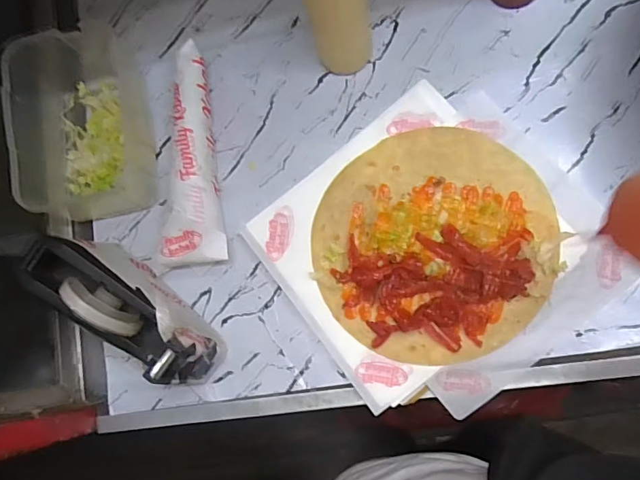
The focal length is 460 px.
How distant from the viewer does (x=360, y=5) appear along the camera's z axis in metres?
0.464

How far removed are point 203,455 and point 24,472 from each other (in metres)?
0.690

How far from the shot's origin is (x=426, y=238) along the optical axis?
0.481m

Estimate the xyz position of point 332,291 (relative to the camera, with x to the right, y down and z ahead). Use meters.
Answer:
(0.013, 0.057, 0.493)

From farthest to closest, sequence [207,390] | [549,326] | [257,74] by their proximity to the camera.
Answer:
1. [257,74]
2. [207,390]
3. [549,326]

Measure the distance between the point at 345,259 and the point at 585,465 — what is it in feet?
0.941

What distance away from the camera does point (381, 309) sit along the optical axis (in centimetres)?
48.1

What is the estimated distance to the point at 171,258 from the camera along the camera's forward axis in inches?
20.08

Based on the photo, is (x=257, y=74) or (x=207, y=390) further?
(x=257, y=74)

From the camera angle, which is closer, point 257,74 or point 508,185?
point 508,185

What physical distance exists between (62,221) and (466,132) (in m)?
0.478

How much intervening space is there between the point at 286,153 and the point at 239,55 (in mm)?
134

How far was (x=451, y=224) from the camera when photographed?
47.9 cm

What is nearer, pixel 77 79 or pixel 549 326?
pixel 549 326

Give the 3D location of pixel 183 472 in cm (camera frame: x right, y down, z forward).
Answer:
(-60.3, 103.1, 191.3)

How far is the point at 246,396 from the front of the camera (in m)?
0.495

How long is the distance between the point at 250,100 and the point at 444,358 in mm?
366

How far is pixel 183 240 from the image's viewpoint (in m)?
0.503

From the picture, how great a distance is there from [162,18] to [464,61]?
1.168ft

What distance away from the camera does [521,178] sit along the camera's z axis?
1.581 ft

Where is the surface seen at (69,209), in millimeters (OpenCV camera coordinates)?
(-310, -36, 573)

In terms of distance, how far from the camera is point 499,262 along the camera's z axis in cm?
46.5

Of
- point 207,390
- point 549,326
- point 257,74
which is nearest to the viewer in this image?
point 549,326
